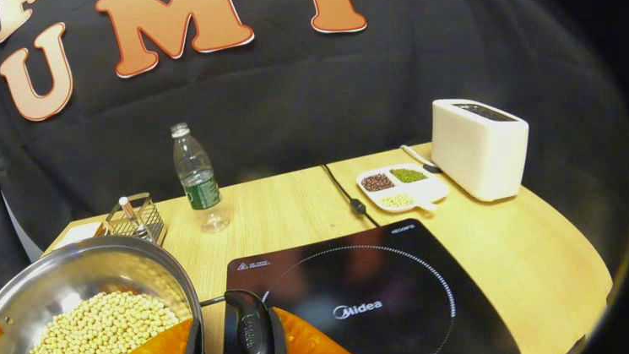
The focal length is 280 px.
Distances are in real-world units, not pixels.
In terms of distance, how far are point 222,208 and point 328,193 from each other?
0.746 feet

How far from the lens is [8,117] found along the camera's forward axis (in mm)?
387

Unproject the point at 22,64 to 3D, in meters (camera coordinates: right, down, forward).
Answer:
(-0.781, -0.427, 0.347)

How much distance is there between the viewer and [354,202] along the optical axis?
1.640 ft

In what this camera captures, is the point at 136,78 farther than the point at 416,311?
Yes

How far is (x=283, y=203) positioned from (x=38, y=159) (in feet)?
2.54

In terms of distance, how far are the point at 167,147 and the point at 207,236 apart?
342 millimetres

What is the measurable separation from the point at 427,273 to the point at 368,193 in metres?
0.27

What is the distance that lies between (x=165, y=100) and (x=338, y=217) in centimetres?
53.5

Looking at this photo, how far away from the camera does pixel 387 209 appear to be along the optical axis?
481 millimetres

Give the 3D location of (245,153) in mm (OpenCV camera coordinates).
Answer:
(-190, -76, 726)

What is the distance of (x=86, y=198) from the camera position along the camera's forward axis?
61.0 centimetres

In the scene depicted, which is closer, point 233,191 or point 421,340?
point 421,340

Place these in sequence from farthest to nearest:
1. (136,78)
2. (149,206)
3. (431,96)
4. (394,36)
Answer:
(431,96)
(394,36)
(136,78)
(149,206)

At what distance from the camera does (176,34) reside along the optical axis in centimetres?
52.5

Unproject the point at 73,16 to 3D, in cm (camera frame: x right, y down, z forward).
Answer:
(-57.8, -54.2, 37.1)

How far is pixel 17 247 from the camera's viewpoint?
40.7cm

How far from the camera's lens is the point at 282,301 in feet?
0.90

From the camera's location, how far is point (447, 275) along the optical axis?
0.912ft

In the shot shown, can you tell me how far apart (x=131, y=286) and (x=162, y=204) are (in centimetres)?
49.2

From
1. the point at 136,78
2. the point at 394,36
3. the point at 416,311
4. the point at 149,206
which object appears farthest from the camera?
the point at 394,36

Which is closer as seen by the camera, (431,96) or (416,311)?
(416,311)

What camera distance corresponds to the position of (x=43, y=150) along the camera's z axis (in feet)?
1.61
